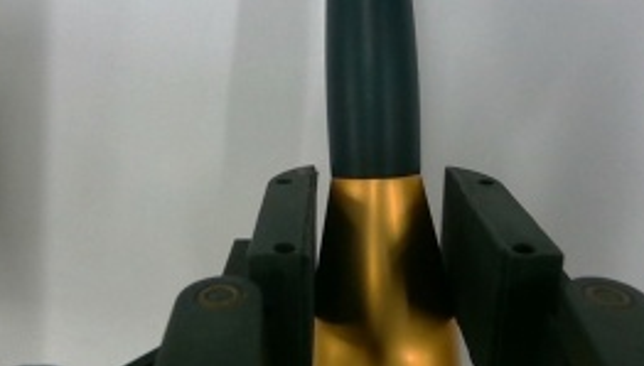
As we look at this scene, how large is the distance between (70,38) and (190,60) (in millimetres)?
31

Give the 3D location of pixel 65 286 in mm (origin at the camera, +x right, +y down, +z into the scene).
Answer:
(-75, 30, 157)

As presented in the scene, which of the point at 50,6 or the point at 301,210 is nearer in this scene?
the point at 301,210

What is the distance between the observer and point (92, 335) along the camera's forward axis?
0.161 metres

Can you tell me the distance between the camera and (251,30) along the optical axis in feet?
0.434

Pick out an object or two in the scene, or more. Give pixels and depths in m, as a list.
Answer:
- ferrule (382, 295): 0.078 m
- handle (372, 15): 0.086 m

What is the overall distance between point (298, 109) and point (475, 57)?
46mm

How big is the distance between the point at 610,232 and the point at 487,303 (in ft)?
0.292

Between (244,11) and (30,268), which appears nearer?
(244,11)

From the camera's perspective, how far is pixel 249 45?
5.25 inches

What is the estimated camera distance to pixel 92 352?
0.536 ft

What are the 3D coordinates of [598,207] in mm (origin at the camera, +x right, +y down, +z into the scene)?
(74, 7, 141)

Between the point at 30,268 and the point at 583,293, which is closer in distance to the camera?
the point at 583,293

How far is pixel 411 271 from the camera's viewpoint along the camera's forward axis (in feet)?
0.262

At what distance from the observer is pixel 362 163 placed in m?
0.083

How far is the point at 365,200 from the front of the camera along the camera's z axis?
0.267 feet

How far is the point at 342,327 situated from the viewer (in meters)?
0.080

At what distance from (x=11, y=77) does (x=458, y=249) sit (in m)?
0.122
